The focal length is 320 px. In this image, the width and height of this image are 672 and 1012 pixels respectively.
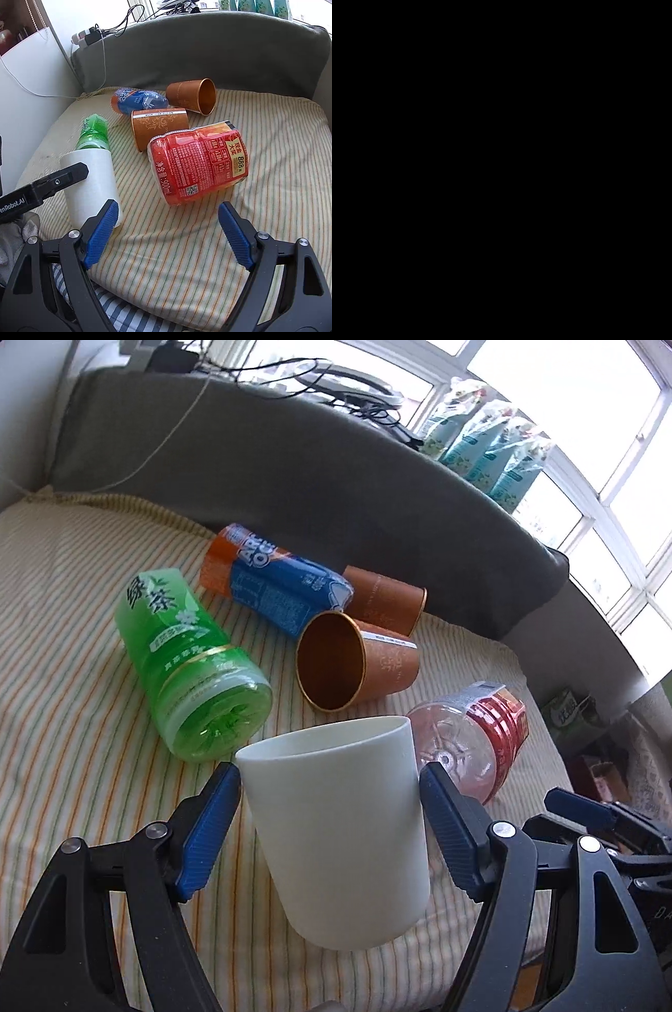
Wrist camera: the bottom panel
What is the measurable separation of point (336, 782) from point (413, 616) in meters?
0.229

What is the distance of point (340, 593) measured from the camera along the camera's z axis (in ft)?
0.811

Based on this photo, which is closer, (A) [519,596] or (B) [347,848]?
(B) [347,848]

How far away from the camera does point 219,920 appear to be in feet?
0.375

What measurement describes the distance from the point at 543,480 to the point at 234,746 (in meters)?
1.486

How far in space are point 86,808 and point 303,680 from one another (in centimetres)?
17.9

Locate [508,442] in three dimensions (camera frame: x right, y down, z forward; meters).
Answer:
(0.334, -0.451, 0.421)

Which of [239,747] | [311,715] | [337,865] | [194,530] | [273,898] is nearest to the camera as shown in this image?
[337,865]

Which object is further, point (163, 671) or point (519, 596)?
point (519, 596)

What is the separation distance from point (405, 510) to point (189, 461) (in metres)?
0.287

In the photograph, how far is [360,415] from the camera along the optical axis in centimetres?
34.5

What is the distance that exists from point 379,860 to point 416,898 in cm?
3.3

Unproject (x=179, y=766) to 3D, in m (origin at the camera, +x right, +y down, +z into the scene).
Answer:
(-0.090, 0.051, 0.162)

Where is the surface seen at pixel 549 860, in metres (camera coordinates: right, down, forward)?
(0.059, 0.050, 0.062)

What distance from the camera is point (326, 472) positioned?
0.336 meters

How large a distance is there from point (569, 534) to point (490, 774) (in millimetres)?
1539

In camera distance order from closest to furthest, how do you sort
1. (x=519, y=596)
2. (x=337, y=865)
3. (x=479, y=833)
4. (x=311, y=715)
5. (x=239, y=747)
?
1. (x=479, y=833)
2. (x=337, y=865)
3. (x=239, y=747)
4. (x=311, y=715)
5. (x=519, y=596)

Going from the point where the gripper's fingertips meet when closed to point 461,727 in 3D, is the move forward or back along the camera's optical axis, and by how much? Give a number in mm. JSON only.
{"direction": "forward", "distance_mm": 52}

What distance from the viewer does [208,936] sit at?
106mm

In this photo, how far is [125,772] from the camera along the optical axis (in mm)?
142

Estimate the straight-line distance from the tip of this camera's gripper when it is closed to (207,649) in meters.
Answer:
0.081

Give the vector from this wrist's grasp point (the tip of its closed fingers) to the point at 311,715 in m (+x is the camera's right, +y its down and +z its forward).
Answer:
(-0.015, -0.009, 0.103)

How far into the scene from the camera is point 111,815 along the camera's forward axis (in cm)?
12.3

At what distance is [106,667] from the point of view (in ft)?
0.576

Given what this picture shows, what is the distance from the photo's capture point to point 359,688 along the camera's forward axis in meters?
0.203

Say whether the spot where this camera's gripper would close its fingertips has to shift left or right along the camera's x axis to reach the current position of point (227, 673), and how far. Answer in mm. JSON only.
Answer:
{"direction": "left", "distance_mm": 48}

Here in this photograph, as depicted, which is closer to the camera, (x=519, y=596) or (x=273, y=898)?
(x=273, y=898)
